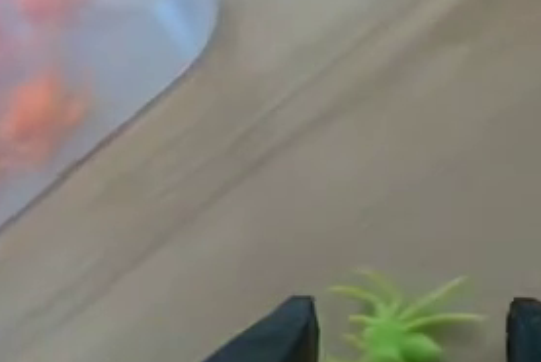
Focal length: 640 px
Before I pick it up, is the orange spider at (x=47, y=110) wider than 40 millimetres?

No.

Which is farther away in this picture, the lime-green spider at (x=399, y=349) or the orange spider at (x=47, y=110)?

The orange spider.

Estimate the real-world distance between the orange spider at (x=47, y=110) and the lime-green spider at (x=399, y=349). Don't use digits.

One hundred eleven millimetres.

